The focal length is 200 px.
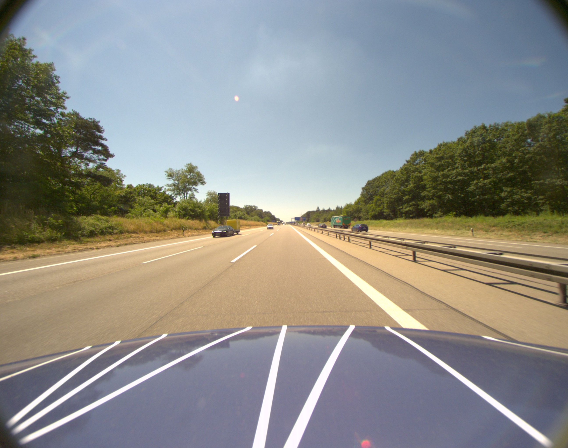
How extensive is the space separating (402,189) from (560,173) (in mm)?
33104

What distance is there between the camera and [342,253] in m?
10.4

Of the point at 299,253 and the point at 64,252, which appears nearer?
the point at 299,253

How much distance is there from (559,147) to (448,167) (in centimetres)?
1800

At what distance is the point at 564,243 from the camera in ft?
55.7

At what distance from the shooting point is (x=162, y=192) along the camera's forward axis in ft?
157

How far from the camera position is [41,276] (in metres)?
7.18

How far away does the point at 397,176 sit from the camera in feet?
204

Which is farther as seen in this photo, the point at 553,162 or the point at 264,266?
the point at 553,162

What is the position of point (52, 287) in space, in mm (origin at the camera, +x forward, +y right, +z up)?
(5665, -6595, -1737)

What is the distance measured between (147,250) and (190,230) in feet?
60.7

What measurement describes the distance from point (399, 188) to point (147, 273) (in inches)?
2886

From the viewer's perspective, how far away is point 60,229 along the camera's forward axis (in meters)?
14.5

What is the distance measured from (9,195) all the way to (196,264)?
21.0 metres

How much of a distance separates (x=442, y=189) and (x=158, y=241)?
57218 mm

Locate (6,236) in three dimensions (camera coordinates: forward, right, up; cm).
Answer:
(1136, -1588, -57)

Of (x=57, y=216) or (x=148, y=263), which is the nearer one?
(x=148, y=263)

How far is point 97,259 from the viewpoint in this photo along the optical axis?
1077 cm

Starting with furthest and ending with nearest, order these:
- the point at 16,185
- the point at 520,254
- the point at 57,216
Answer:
the point at 16,185 > the point at 57,216 > the point at 520,254

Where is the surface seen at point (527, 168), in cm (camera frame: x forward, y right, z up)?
(3302, 4013, 963)

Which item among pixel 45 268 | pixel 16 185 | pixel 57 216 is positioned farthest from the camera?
pixel 16 185

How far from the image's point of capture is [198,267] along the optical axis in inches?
308

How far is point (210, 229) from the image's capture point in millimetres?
39472
